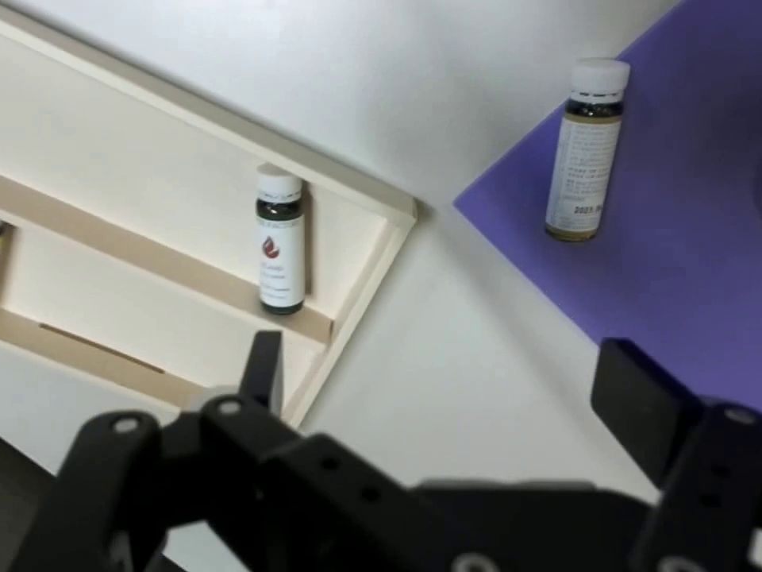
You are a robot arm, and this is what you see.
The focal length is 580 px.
Q: need width of the loose bottle
A: 2.5 centimeters.
Q: Tell me the actual length of the loose bottle.
A: 8.3 centimeters.
Q: What depth does the camera see the tray at?
A: 29.7 centimeters.
